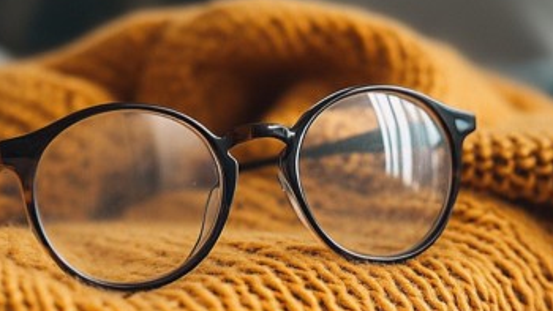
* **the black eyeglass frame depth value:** 464mm
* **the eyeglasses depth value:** 478mm
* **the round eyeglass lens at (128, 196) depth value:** 505mm
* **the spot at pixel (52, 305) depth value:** 399mm
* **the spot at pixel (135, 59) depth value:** 548mm
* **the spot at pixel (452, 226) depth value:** 483mm
